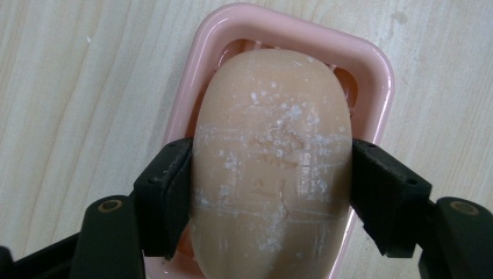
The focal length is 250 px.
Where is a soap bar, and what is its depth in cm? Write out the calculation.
Position in the image: (271, 157)
Edge pixels: (192, 162), (350, 167)
Span in the image = sqrt((350 - 192)^2 + (167 - 162)^2) = 158 px
Actual span: about 5.0 cm
Depth = focal length * actual span / span in the image = 250 * 5.0 / 158 = 7.9 cm
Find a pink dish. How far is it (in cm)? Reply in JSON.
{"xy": [243, 27], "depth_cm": 10.8}
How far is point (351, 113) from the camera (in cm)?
11.8
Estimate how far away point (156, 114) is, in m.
0.132
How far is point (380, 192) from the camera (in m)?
0.074
